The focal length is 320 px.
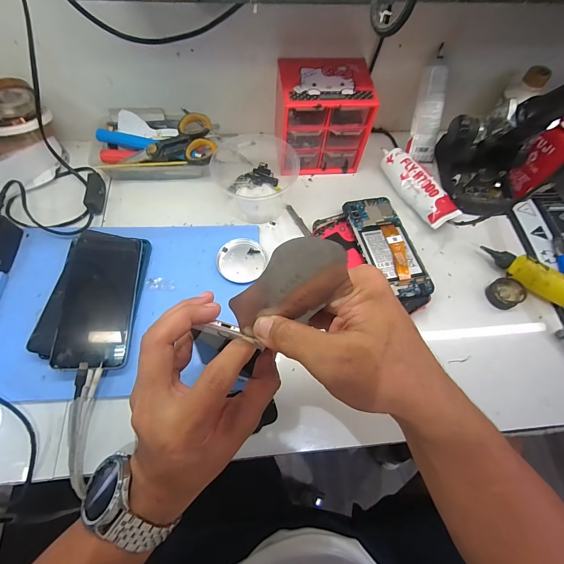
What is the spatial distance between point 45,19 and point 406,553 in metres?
0.813

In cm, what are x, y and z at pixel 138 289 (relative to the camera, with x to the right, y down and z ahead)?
(-17.4, 0.9, 38.3)

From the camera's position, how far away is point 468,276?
1.429 feet

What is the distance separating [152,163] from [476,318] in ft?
1.610

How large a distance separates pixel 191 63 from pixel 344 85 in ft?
0.696

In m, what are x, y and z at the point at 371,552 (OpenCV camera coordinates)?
(0.115, 0.348, 0.407)

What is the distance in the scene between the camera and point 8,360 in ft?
1.158

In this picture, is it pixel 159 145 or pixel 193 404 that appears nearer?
pixel 193 404

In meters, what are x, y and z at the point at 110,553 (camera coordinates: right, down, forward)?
(-0.123, 0.194, 0.227)

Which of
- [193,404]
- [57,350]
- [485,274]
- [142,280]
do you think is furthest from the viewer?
[485,274]

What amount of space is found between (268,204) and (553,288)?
0.392 meters

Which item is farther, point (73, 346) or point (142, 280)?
point (142, 280)

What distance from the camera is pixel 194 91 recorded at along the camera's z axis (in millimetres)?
467

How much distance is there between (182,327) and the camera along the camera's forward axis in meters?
0.219

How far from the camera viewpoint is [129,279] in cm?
38.0

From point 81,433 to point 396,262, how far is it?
0.395 meters

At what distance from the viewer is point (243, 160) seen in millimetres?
510

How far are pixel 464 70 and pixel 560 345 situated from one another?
0.409 m

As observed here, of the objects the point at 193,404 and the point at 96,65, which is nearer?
the point at 193,404

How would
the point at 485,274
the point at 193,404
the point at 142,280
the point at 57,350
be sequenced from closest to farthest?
1. the point at 193,404
2. the point at 57,350
3. the point at 142,280
4. the point at 485,274

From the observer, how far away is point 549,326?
0.407m

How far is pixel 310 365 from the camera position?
17.7cm

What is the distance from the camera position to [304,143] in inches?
18.39
